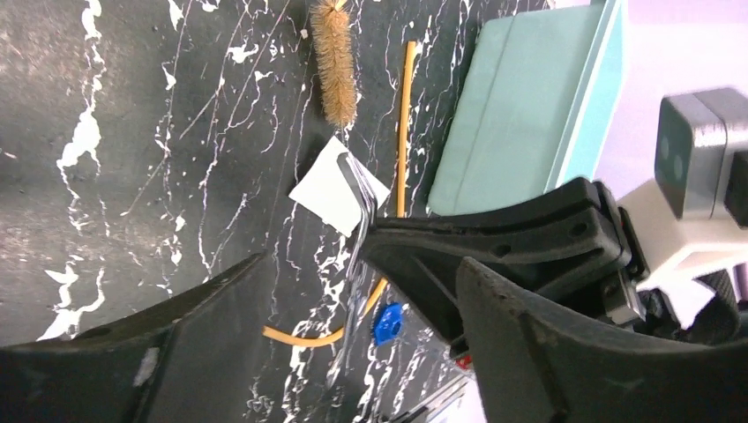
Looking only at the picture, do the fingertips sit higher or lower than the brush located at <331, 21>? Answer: lower
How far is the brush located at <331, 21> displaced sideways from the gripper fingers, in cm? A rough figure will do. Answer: 2cm left
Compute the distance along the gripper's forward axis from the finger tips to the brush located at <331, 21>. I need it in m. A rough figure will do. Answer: 0.18m
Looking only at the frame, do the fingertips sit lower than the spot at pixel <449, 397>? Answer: no
